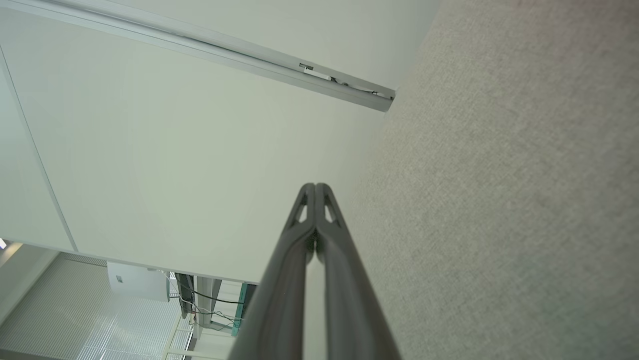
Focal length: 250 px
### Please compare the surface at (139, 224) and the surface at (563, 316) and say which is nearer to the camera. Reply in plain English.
the surface at (563, 316)

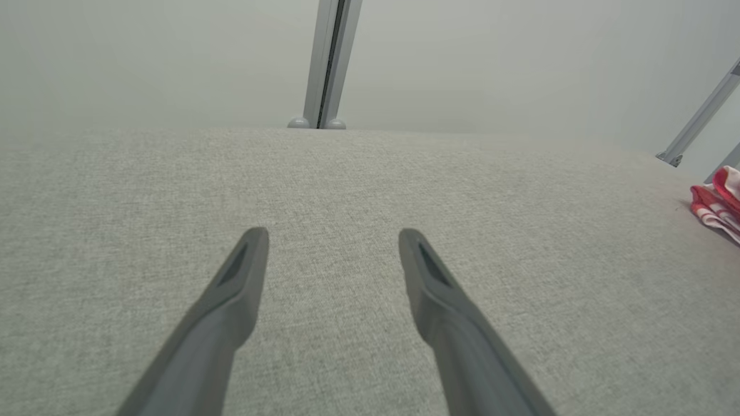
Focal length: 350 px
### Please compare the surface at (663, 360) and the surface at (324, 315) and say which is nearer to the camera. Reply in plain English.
the surface at (324, 315)

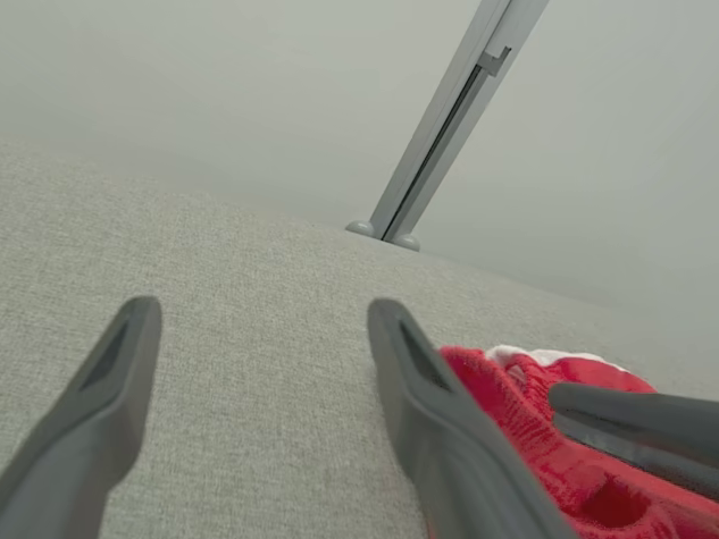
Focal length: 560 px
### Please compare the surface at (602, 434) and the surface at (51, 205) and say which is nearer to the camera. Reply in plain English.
the surface at (602, 434)

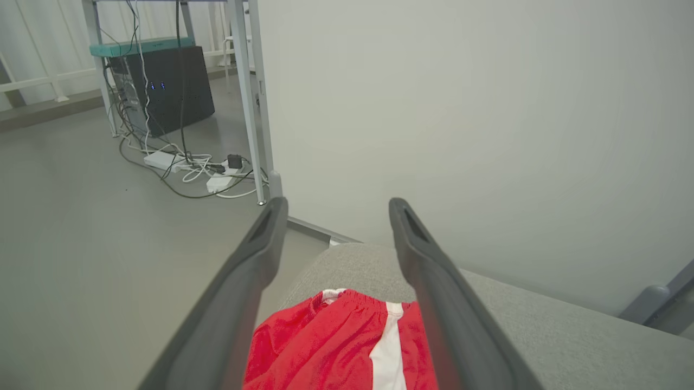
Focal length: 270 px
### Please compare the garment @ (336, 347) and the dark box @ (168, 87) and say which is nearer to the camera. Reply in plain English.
the garment

